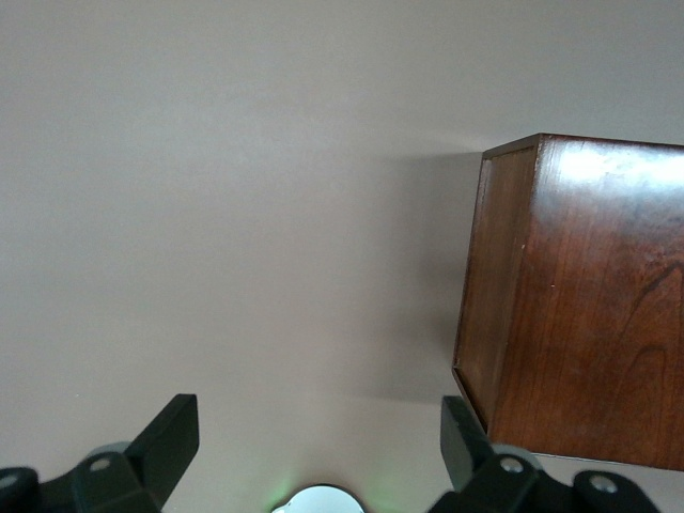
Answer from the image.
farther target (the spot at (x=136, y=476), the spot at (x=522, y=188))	The spot at (x=522, y=188)
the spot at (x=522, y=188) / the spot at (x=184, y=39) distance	52 cm
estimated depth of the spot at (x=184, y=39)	61 cm
